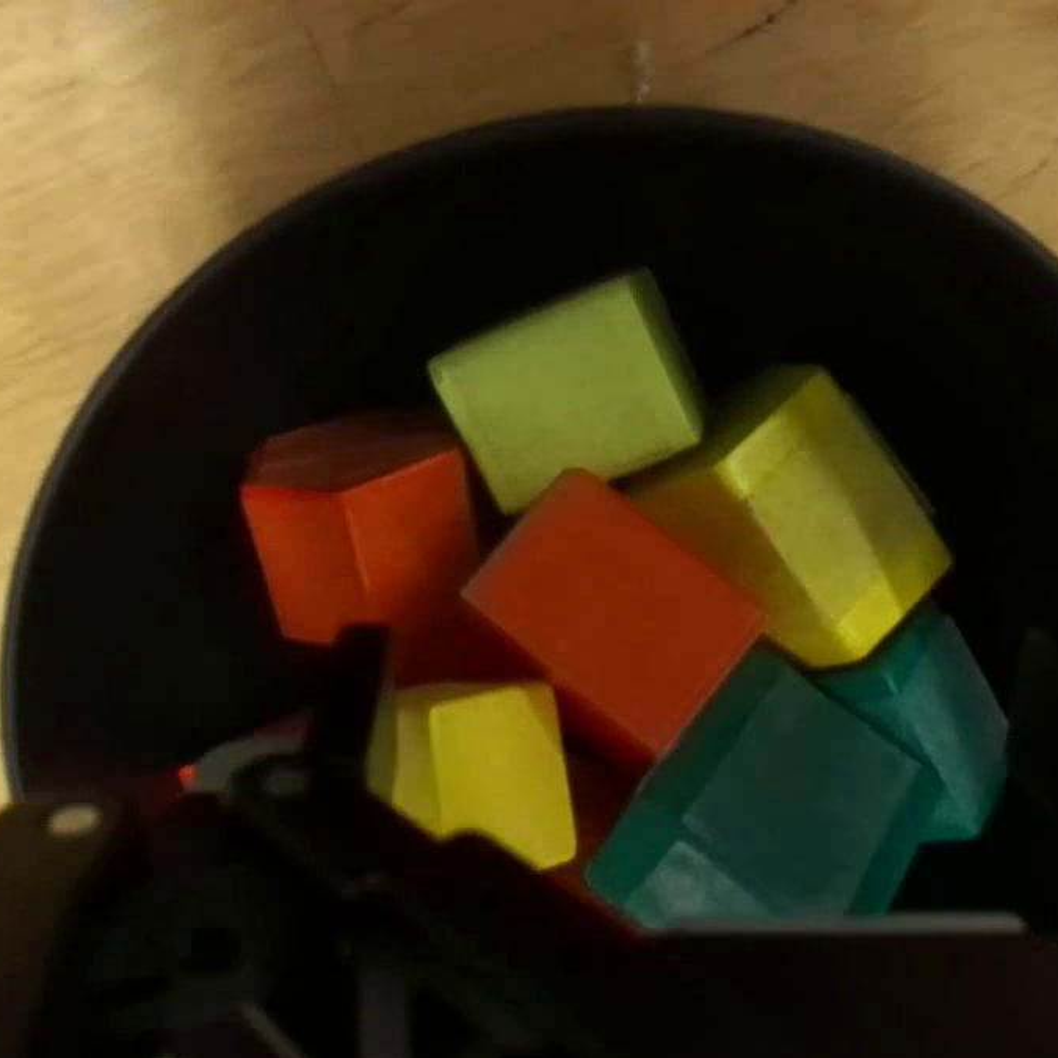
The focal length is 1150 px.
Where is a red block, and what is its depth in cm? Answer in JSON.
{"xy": [616, 610], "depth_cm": 16.8}
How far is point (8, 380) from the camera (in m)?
0.208
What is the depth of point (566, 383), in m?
0.171
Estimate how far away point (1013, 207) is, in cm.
20.1
